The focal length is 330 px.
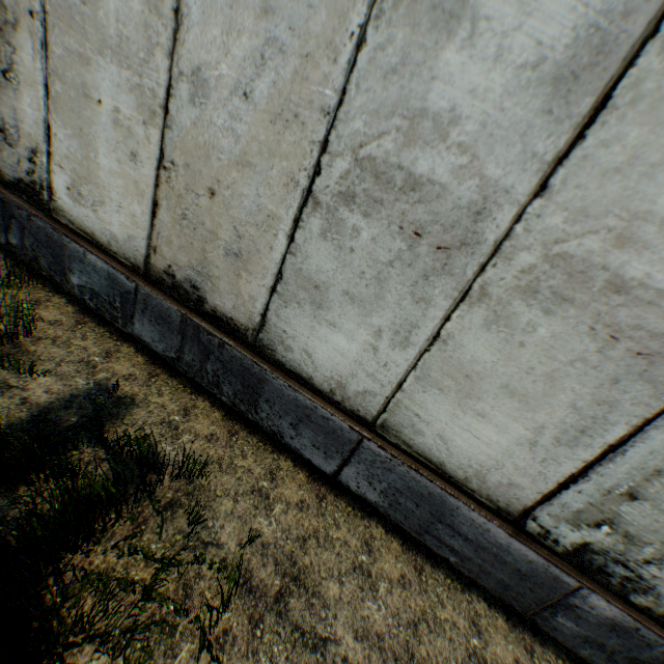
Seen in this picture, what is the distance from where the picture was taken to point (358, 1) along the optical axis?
5.60ft

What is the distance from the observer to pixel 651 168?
1509 millimetres

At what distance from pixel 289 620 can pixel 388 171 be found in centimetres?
291

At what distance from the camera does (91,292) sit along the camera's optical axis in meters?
3.35

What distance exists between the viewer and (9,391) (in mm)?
2621

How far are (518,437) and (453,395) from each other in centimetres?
48

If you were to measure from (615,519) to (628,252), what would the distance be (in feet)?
5.62

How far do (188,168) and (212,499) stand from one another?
8.26 feet

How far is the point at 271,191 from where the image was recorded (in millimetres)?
2260

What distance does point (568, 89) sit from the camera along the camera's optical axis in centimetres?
152

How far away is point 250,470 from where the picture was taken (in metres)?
2.90

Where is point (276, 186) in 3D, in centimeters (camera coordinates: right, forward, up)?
(-37, 223, 98)

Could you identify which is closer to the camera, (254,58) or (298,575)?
(254,58)

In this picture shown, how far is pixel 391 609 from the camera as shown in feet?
8.13

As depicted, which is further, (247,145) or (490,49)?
(247,145)

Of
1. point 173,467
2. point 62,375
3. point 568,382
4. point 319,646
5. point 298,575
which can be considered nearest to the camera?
point 568,382

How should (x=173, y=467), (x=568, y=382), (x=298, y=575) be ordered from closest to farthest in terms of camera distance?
(x=568, y=382)
(x=298, y=575)
(x=173, y=467)

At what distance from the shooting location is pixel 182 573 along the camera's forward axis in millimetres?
2029

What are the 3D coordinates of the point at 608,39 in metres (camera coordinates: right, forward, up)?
(1.18, 1.42, 1.25)

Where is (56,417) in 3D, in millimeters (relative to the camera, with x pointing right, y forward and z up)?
(-2163, 2607, -672)

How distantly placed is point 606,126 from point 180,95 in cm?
251

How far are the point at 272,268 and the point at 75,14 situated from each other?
2.26m

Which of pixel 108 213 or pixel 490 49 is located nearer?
pixel 490 49
